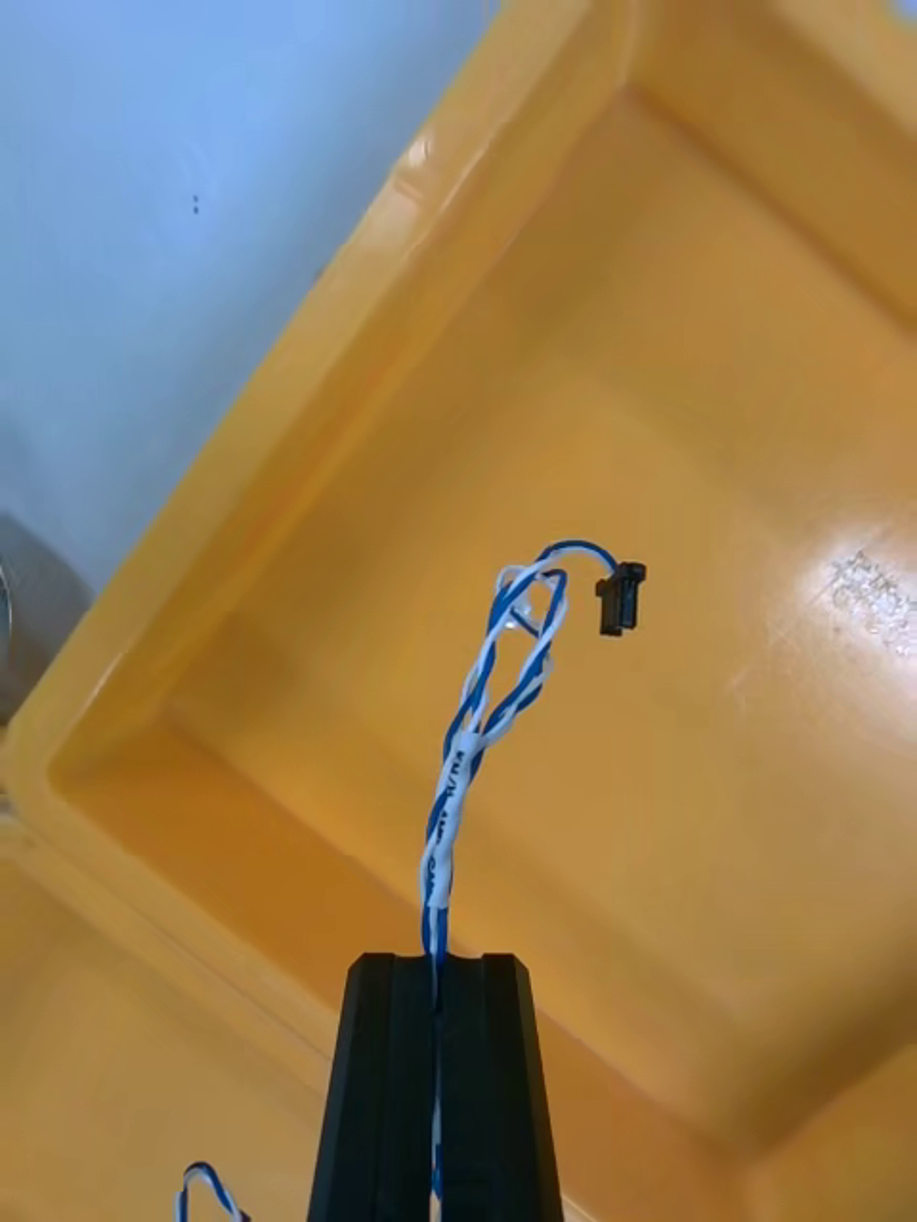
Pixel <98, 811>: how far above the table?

~5.9 centimeters

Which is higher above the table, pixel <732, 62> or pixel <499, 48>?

Pixel <499, 48>

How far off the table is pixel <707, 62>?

~2.7 centimeters

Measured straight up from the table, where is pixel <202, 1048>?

~0.0 centimeters

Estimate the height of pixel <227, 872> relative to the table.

~4.4 centimeters

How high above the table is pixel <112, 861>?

~6.5 centimeters

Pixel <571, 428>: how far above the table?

~0.0 centimeters

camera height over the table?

~25.8 centimeters

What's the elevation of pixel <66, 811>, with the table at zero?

~6.5 centimeters

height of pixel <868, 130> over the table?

~4.4 centimeters

